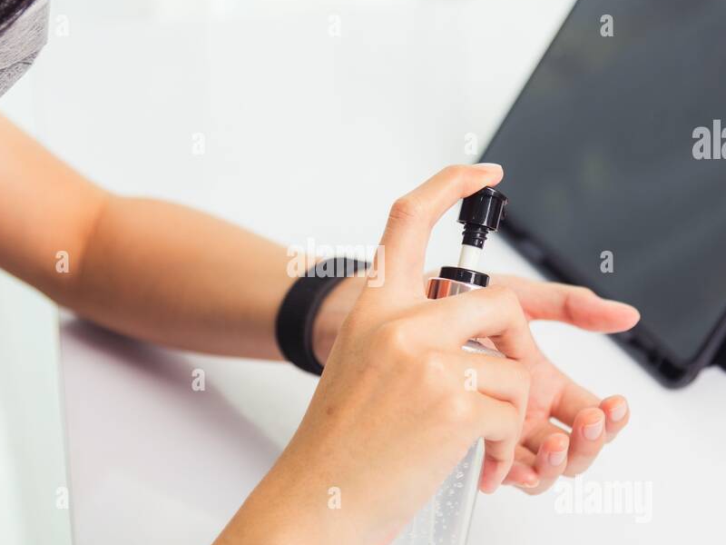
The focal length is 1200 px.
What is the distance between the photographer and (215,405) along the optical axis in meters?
0.76

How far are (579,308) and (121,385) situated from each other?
0.98 ft

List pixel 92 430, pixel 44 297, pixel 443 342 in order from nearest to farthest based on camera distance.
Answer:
pixel 443 342
pixel 92 430
pixel 44 297

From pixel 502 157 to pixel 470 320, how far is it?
13.8 inches

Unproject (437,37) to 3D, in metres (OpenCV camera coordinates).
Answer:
(0.06, -0.20, 1.02)

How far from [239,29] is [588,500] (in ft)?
1.77

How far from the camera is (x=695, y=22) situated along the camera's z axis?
807 mm

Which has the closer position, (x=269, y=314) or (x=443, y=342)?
(x=443, y=342)

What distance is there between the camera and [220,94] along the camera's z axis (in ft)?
3.20

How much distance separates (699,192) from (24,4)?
1.41 feet

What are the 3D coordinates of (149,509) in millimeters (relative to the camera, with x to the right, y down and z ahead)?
(-125, 138, 692)

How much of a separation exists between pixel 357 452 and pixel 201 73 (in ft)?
1.81

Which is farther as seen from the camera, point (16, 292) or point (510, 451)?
point (16, 292)

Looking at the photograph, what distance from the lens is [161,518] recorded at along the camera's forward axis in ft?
2.25

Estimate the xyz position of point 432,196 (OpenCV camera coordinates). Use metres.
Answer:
(0.03, -0.03, 0.55)

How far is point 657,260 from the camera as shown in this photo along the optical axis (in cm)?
76

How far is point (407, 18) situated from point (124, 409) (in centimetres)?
46

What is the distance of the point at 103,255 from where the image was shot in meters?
0.84

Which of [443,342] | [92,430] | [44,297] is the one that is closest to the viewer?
[443,342]

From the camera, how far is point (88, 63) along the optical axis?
3.32 feet

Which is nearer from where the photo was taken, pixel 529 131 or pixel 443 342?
pixel 443 342

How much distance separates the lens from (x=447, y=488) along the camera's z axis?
580 millimetres

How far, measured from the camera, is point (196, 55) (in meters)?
1.01
